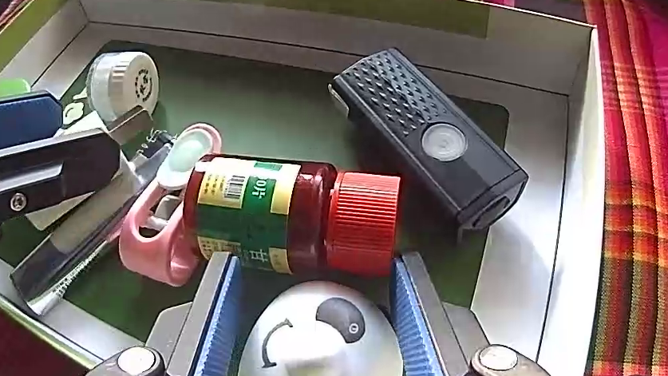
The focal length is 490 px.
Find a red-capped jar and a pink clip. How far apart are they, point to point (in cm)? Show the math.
Red-capped jar: pixel (290, 217), depth ≈ 12.1 cm
Pink clip: pixel (165, 256), depth ≈ 13.0 cm
Offset in the image plane ≈ 3.8 cm
Depth offset = 13.0 − 12.1 = 0.9 cm
Distance = √(offset in the image plane² + depth offset²) = √(3.8² + 0.9²) = 3.9 cm
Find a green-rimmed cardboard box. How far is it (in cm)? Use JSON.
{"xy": [245, 51], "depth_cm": 20.8}
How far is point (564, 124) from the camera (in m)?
0.16
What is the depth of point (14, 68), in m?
0.20
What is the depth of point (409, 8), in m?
0.17
